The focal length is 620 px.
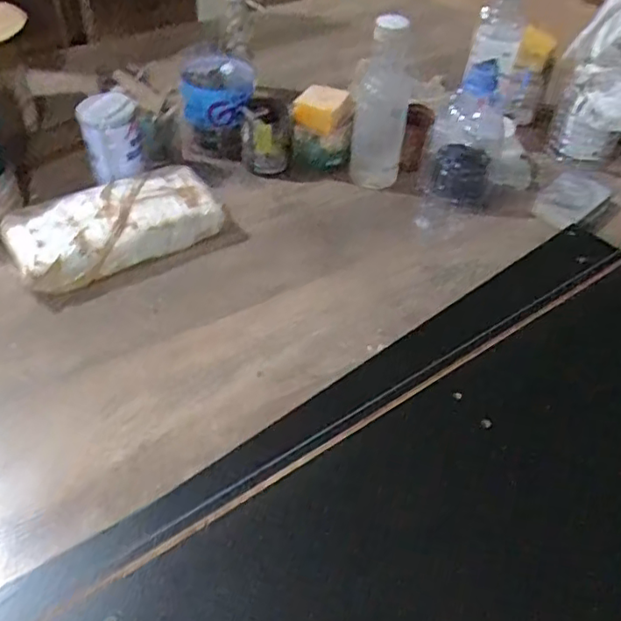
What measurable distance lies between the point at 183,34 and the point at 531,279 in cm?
94.3

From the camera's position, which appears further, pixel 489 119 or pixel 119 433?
pixel 489 119

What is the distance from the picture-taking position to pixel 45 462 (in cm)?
53.3

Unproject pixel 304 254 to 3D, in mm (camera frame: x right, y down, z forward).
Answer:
(-8, -69, 763)

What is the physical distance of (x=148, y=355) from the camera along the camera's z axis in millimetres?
629

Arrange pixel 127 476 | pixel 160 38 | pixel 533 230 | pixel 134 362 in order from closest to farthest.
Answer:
1. pixel 127 476
2. pixel 134 362
3. pixel 533 230
4. pixel 160 38

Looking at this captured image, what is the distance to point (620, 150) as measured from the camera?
95.6 centimetres

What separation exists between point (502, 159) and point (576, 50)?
254 mm

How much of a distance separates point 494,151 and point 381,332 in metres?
0.387

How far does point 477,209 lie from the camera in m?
0.867

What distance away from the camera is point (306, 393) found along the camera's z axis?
60.7cm

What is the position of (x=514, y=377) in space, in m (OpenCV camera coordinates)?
(0.179, 0.059, 0.543)

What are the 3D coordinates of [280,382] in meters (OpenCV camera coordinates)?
(-0.030, 0.071, 0.616)

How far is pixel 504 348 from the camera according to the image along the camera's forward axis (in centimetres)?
55.1

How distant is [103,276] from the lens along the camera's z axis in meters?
0.702

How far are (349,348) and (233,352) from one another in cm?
12.0

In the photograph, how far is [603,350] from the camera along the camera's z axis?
56.9 centimetres

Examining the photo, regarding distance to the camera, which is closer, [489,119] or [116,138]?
[116,138]

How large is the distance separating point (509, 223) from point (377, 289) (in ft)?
0.727

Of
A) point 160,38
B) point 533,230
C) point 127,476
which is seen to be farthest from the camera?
point 160,38

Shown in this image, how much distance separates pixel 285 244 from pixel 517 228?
307 mm

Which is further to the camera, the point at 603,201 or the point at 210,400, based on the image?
the point at 603,201

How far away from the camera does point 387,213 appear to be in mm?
832
